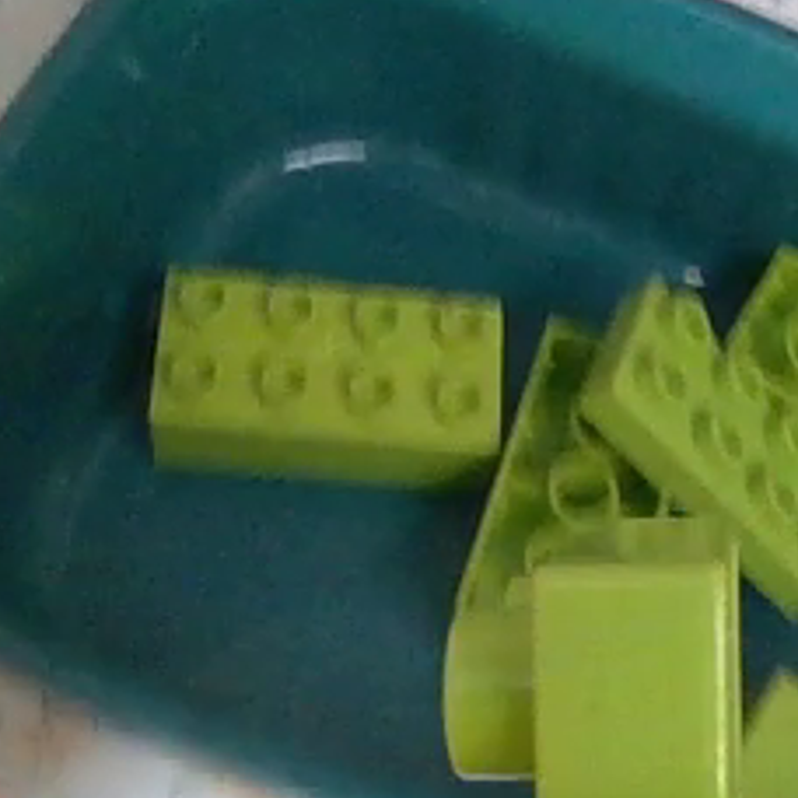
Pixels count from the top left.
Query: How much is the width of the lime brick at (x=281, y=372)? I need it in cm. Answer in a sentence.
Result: The estimated width of the lime brick at (x=281, y=372) is 3.6 centimeters.
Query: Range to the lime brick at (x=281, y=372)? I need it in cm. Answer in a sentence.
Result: The lime brick at (x=281, y=372) has a depth from the camera of 24.9 centimeters.
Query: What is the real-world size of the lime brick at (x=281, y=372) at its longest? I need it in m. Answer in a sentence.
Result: The estimated length of the lime brick at (x=281, y=372) is 0.062 meters.
